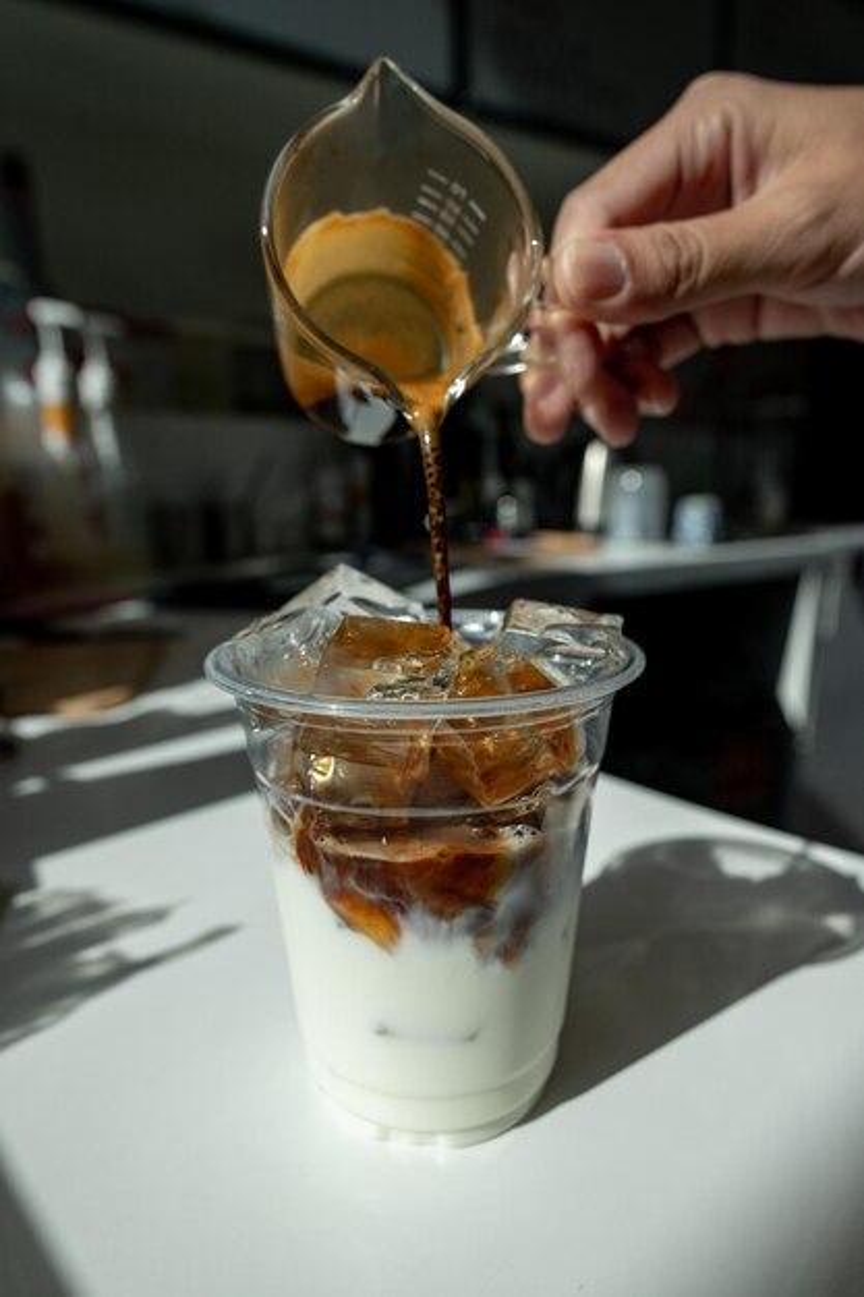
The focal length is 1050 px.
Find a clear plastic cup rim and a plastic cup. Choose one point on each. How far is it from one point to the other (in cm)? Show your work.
Clear plastic cup rim: pixel (425, 709), depth ≈ 21.7 cm
Plastic cup: pixel (429, 883), depth ≈ 23.4 cm
Gap across the image ≈ 4.0 cm
Depth gap = 23.4 - 21.7 = 1.7 cm
Straight-line distance = sqrt(gap across the image^2 + depth gap^2) = sqrt(4.0^2 + 1.7^2) = 4.3 cm
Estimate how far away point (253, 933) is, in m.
0.324
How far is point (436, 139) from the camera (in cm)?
34.0
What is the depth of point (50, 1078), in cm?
26.1
